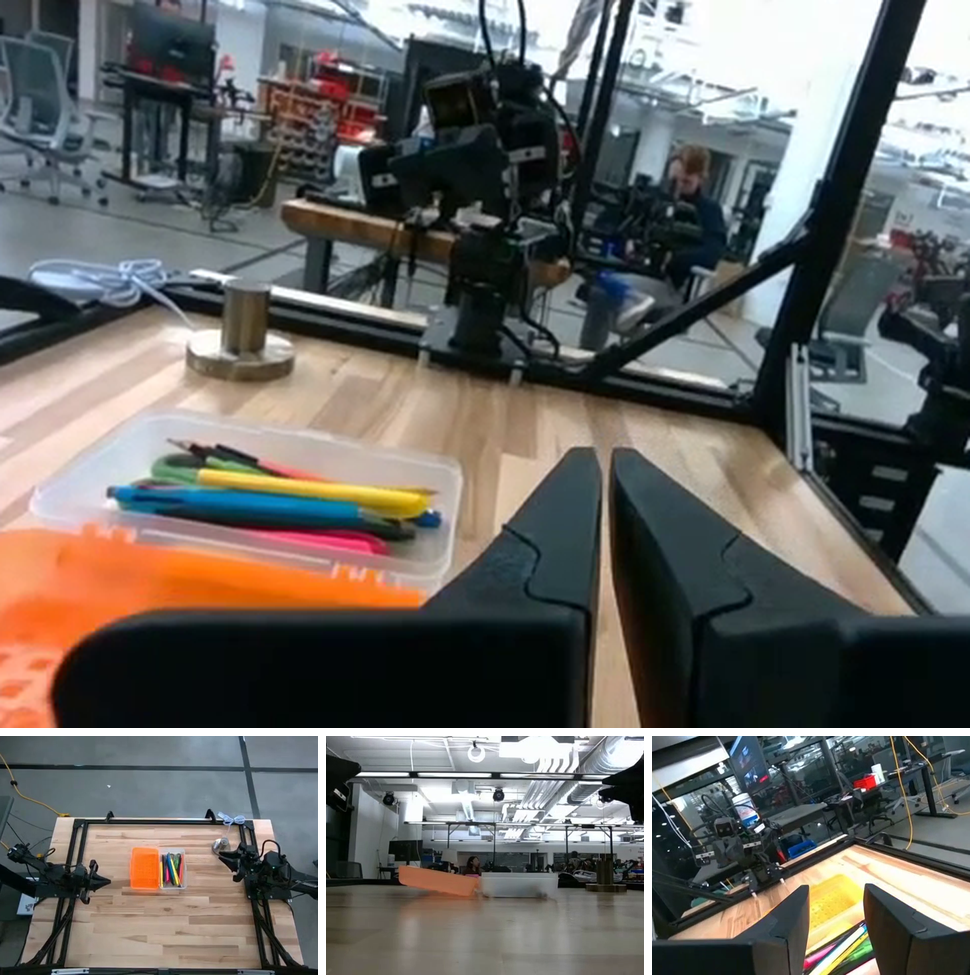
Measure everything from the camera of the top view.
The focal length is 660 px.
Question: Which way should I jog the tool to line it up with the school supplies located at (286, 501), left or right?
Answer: I'm going with left.

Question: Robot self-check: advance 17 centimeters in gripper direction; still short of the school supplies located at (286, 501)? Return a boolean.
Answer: True

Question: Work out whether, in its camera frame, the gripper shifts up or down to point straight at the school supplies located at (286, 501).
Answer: Down, in the image.

